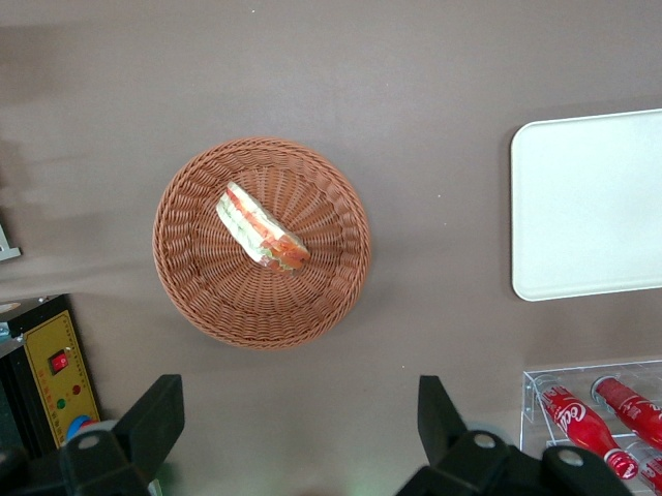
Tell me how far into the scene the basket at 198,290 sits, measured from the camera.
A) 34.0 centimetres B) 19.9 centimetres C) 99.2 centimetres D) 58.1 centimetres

D)

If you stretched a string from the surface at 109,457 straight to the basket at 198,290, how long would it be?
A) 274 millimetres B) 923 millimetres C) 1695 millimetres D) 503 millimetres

D)

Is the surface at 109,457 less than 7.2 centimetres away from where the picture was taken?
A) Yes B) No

B)

